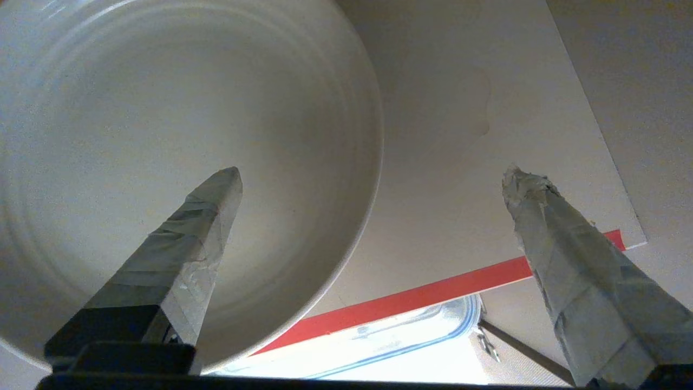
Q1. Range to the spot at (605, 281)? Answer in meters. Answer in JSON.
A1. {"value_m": 0.075}

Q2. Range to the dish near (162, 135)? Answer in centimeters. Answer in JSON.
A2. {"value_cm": 19.0}

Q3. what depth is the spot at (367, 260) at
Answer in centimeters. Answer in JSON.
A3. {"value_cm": 17.0}

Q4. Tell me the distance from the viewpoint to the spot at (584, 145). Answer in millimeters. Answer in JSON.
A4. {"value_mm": 170}

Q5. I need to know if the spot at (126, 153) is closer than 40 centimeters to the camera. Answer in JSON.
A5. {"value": true}

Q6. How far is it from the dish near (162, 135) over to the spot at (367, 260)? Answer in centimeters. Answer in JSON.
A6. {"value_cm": 13.0}

